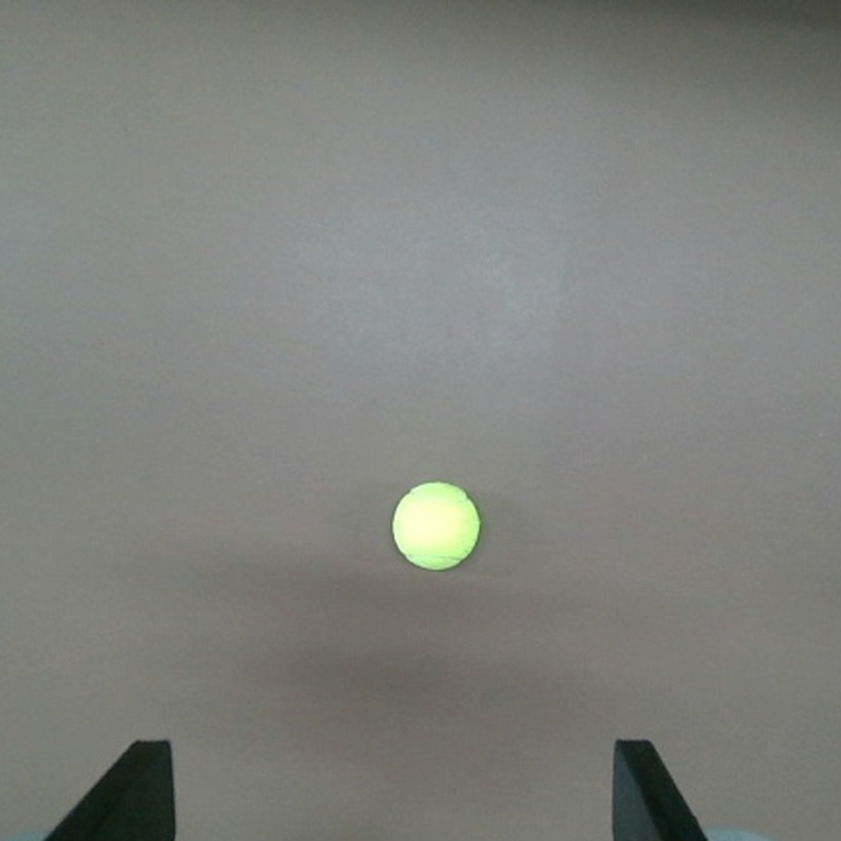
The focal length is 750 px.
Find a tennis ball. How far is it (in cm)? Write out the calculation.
Pixel: (433, 518)
Edges: (393, 526), (478, 526)
Apparent size = 478 - 393 = 85 px
True size ≈ 6.3 cm
Distance from the camera = focal length · true size / apparent size = 750 · 6.3 / 85 = 55.6 cm
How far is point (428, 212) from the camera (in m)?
0.580
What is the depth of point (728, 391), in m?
0.587
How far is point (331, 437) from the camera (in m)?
0.598
